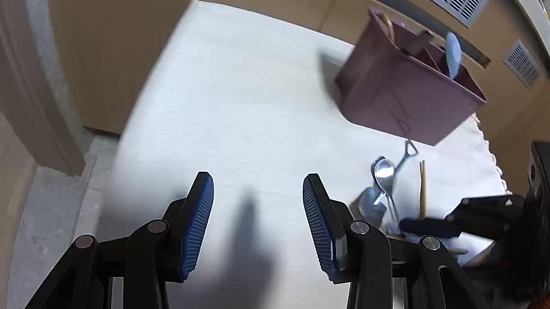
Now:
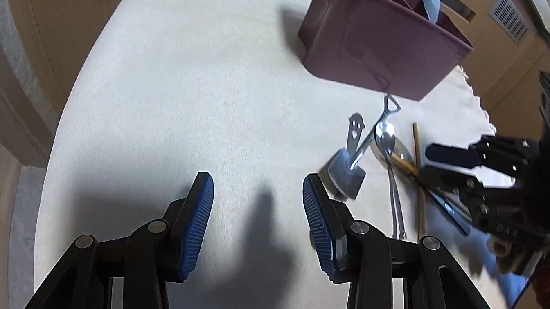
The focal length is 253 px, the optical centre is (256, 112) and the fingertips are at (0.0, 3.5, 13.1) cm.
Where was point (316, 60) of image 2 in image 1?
[351, 107]
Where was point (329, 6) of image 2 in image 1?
[369, 61]
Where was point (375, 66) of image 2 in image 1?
[400, 113]
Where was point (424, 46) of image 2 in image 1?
[444, 100]
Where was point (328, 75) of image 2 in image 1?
[361, 121]
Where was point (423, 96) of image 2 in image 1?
[439, 141]
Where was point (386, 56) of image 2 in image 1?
[412, 107]
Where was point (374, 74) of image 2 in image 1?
[398, 120]
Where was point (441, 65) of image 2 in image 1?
[457, 115]
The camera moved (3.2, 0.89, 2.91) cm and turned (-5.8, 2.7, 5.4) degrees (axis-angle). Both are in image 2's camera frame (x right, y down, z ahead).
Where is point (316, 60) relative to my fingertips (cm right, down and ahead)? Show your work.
In image 1: (351, 107)
Lens distortion: too large to triangulate
Estimated depth ≈ 23.1 cm
Right of the camera ≈ 5.6 cm
Down from the camera ≈ -4.9 cm
Offset = (right, down, depth) - fingertips = (5.6, -4.9, 23.1) - (0.0, 3.5, 13.1) = (5.6, -8.4, 10.0) cm
Would the fingertips close on that exact spot? no
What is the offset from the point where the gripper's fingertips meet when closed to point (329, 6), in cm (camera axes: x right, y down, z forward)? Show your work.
In image 1: (369, 61)
Lens distortion: too large to triangulate
Estimated depth ≈ 20.0 cm
Right of the camera ≈ 6.4 cm
Down from the camera ≈ -9.2 cm
Offset = (right, down, depth) - fingertips = (6.4, -9.2, 20.0) - (0.0, 3.5, 13.1) = (6.4, -12.7, 6.9) cm
Would the fingertips close on that exact spot? no
